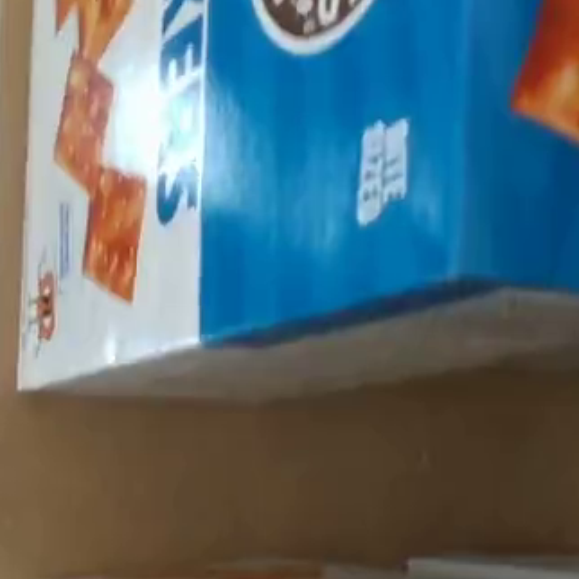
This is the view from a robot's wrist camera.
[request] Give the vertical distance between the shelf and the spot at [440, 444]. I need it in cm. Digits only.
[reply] 0.0
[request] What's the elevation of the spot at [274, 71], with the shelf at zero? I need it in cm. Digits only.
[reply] 16.0
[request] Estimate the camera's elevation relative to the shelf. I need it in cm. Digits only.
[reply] 31.2
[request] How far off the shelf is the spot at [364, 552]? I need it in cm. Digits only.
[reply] 0.0
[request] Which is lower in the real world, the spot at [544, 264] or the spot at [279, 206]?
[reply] spot at [279, 206]
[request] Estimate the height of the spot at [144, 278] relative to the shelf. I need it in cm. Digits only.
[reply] 10.4
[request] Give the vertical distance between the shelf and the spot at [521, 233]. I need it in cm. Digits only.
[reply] 21.3
